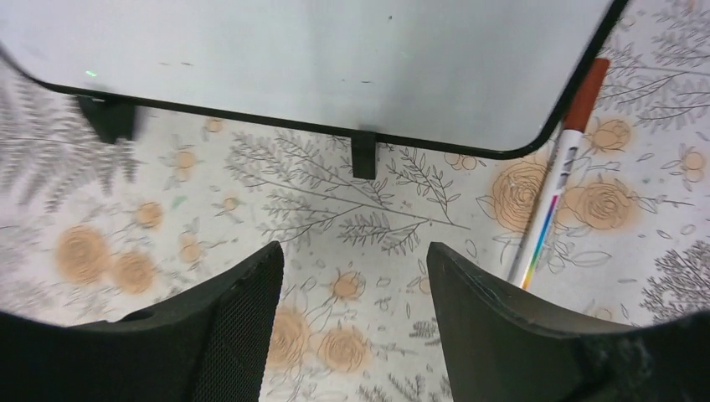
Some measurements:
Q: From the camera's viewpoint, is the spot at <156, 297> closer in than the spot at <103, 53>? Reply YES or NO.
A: NO.
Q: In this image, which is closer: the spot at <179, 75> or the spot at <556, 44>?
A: The spot at <556, 44>.
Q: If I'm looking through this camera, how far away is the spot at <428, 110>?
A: About 16.9 cm.
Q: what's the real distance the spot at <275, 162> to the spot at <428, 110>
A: About 10.3 cm.
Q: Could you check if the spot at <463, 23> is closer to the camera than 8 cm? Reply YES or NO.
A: NO.
